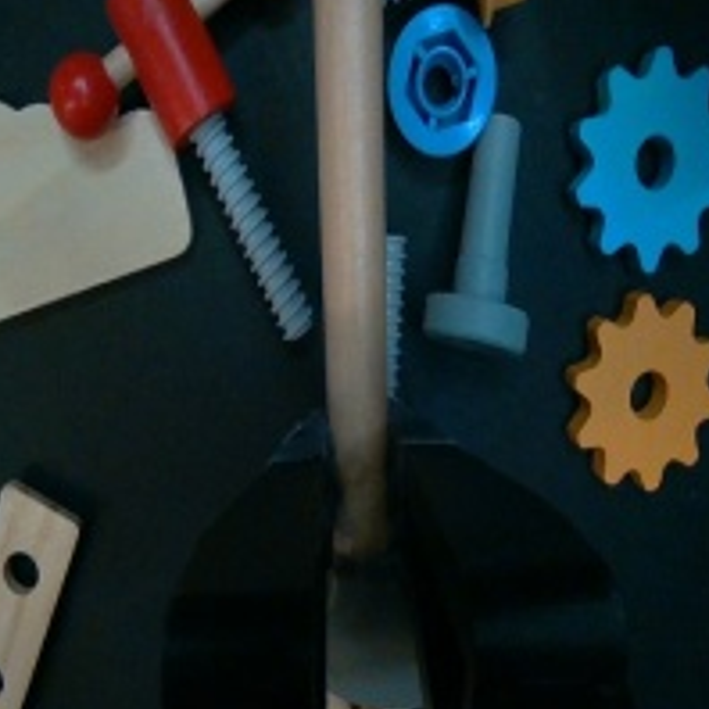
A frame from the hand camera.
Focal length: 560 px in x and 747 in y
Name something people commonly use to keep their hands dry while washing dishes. Rubber gloves
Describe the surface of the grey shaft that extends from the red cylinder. It has raised spiral ridges, like a screw thread.
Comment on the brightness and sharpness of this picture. The picture is dimly lit and slightly soft, with the dark areas at the bottom showing little detail.
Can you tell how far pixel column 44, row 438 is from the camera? About 20.5 centimetres.
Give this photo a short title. Gripper Among Toy Construction Parts
